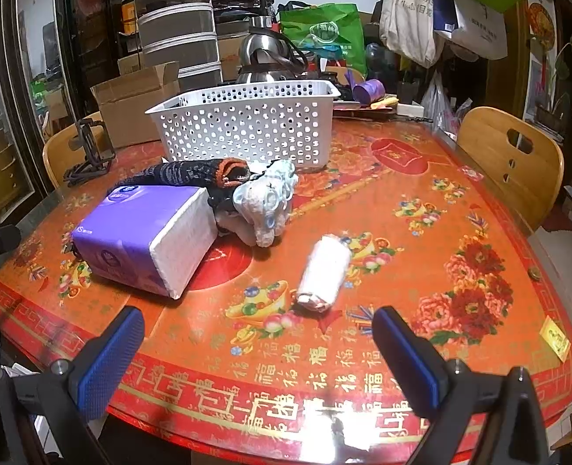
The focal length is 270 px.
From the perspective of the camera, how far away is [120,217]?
0.707 feet

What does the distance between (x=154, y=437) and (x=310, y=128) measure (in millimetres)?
398

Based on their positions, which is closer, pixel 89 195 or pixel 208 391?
pixel 208 391

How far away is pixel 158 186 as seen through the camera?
10.12 inches

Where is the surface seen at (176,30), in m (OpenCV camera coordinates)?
(-0.287, -0.567, 0.547)

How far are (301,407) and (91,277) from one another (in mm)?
271

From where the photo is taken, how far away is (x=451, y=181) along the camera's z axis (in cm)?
39.6

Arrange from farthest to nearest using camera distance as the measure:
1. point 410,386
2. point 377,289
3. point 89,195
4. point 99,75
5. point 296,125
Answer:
point 99,75 → point 89,195 → point 296,125 → point 377,289 → point 410,386

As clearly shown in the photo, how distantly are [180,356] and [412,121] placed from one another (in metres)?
0.79

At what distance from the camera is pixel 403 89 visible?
2.227ft

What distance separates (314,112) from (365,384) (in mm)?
328

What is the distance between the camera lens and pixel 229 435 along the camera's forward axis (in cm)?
14.3

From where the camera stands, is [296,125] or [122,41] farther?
[122,41]

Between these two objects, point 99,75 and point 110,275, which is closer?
point 110,275

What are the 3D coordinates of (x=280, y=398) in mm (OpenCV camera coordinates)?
(-1, 119, 166)

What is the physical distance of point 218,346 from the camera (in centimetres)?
20.1

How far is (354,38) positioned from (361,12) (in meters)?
0.37

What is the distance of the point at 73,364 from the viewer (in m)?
0.06

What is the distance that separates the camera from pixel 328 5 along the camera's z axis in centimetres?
86.6

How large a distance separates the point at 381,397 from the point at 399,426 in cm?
2.8

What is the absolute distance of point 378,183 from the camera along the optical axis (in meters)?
0.39

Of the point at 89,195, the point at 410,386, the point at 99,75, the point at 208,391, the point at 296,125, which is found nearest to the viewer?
the point at 410,386

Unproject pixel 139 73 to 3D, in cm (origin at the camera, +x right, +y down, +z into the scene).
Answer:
(-34.3, -38.5, 49.4)
